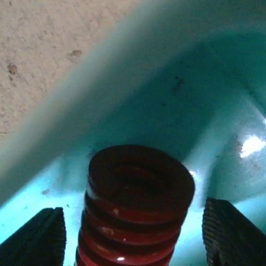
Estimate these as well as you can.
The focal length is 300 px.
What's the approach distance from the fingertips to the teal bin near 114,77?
~1.5 cm
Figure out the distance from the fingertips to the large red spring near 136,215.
~1.3 cm
